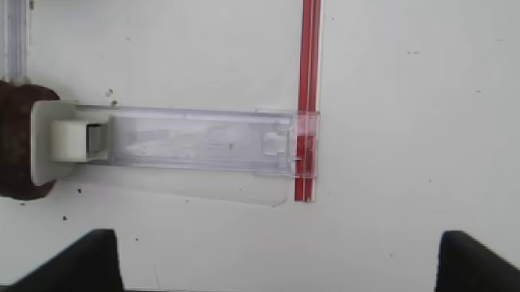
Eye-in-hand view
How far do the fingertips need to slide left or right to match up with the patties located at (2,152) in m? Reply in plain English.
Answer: 0.12 metres left, approximately.
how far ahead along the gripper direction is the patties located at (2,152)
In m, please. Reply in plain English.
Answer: Around 0.09 metres to go.
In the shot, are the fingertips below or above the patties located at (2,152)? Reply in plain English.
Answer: The fingertips appear below the patties located at (2,152) in the shot.
